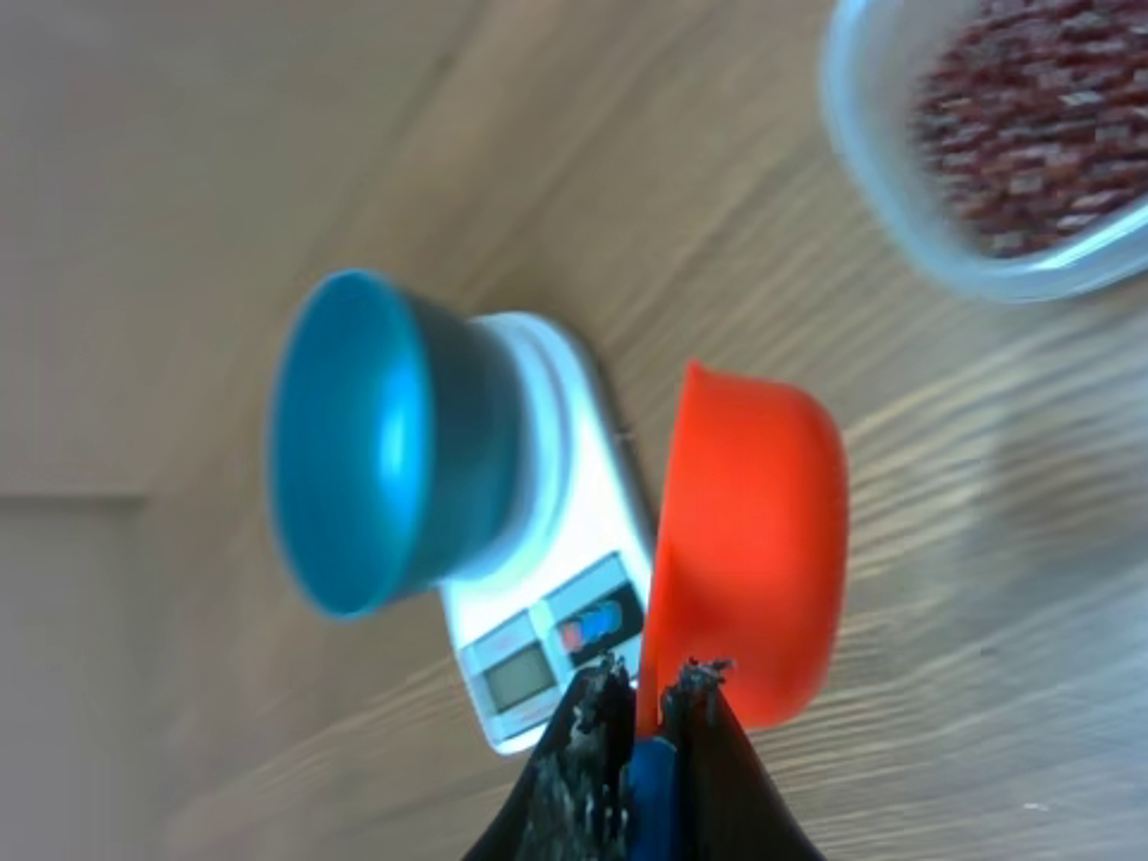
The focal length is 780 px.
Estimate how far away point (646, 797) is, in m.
0.068
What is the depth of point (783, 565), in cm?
11.5
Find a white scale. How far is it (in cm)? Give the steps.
Position in the image: (544, 599)
Opposite edges: (526, 749), (573, 345)
Span in pixels = √((573 - 526)² + (749 - 345)²) = 407 px
Real span ≈ 21.0 cm
Depth = focal length · real span / span in pixels = 780 · 21.0 / 407 = 40.2 cm
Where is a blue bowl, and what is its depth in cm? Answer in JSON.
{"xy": [395, 410], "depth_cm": 44.2}
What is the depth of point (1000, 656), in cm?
25.9
